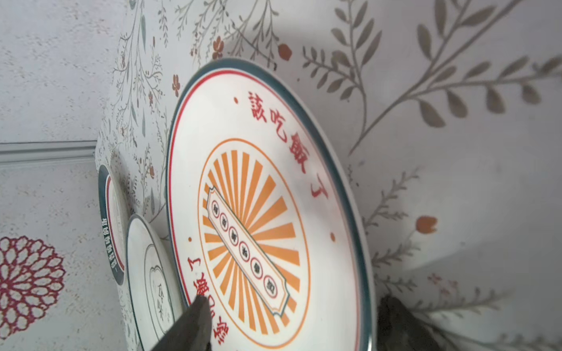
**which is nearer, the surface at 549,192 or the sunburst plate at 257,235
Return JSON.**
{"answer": "surface at 549,192"}

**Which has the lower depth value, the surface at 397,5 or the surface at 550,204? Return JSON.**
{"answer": "surface at 550,204"}

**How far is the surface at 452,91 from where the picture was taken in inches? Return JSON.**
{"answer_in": 2.8}

